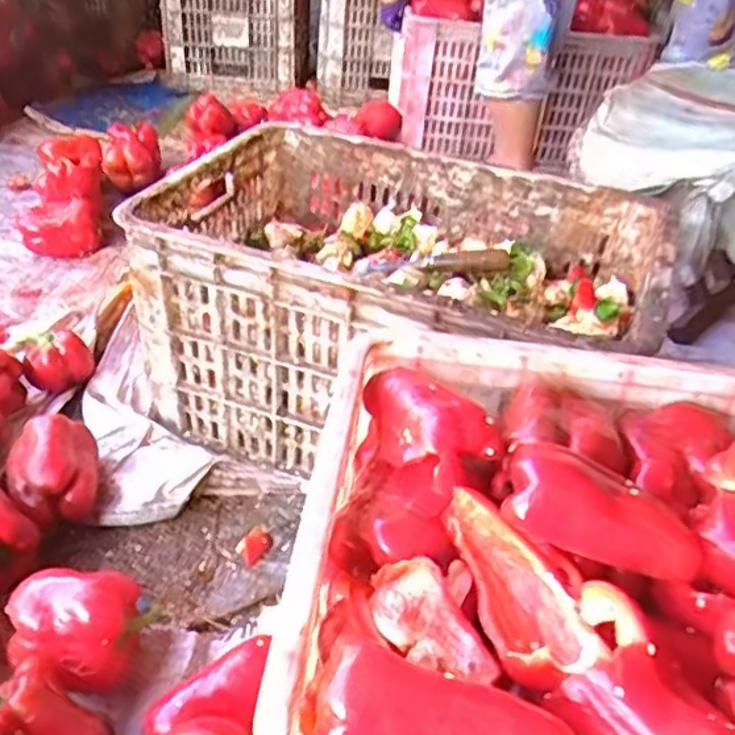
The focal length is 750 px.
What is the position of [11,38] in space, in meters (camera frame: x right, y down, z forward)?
(-0.950, -0.877, 2.004)

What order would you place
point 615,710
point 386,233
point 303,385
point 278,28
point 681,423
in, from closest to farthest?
point 615,710, point 681,423, point 303,385, point 386,233, point 278,28

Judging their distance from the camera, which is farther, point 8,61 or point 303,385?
point 8,61

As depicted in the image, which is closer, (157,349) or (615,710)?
(615,710)

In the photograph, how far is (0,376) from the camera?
2.843 ft

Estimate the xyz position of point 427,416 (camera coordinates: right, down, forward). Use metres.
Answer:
(0.040, 0.033, 0.505)

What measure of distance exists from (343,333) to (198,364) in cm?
19.3

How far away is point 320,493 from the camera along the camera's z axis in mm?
439

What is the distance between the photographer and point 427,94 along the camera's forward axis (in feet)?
5.17

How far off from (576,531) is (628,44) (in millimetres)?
1520

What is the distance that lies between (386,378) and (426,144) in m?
1.26

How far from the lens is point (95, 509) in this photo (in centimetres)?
75.6

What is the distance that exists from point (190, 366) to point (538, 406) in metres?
0.42

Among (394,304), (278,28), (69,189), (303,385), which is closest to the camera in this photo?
(394,304)

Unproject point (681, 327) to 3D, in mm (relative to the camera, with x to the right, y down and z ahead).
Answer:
(491, -63, 1174)

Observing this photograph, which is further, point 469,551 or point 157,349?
point 157,349

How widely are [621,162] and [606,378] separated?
0.62 meters

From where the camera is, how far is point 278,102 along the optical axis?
167.9 cm

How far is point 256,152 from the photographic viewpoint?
97.4 cm

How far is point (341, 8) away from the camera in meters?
1.85

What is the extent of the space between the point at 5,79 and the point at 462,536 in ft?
6.92

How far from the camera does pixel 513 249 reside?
90.5cm

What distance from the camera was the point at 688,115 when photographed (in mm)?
1114
